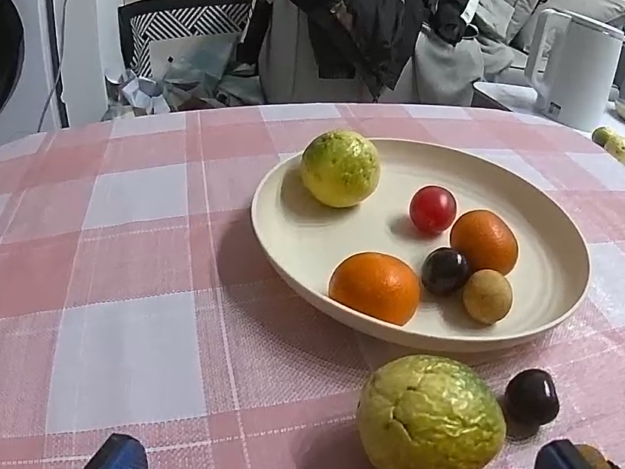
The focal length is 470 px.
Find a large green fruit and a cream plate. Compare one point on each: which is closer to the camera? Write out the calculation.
Large green fruit: at (429, 422), depth ≈ 14.0 cm
Cream plate: at (307, 238), depth ≈ 26.9 cm
Comparison: 14.0 < 26.9
Closer: large green fruit
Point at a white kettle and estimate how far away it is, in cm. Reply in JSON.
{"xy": [584, 53], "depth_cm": 67.7}
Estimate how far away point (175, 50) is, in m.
1.483
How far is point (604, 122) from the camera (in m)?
0.850
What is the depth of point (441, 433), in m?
0.139
